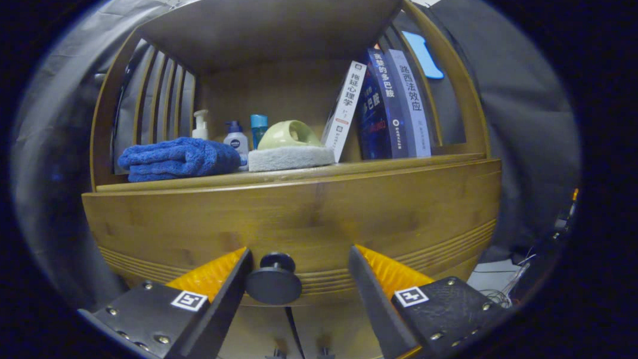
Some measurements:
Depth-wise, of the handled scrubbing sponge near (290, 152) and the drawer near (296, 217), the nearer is the drawer.
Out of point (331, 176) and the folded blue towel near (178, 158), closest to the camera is point (331, 176).
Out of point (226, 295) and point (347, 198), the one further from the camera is point (347, 198).
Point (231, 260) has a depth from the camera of 11.6cm.
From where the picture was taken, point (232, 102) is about 47.7cm away.
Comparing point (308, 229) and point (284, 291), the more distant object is point (308, 229).
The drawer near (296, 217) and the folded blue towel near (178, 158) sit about 17.9cm from each other.
